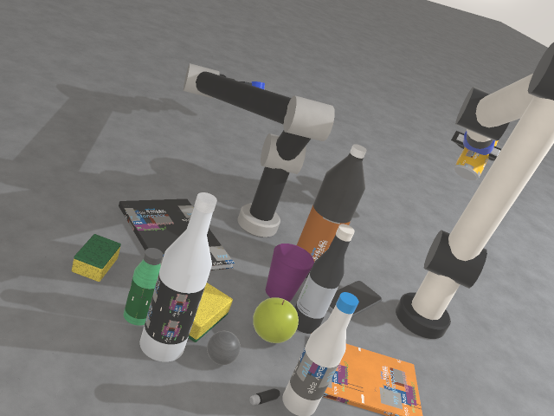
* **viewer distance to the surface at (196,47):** 249 cm.
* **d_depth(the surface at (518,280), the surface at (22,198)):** 39 cm.
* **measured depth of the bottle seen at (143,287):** 102 cm.
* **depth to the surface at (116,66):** 204 cm.
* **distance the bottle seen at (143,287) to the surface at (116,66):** 123 cm.
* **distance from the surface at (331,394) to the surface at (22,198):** 74 cm.
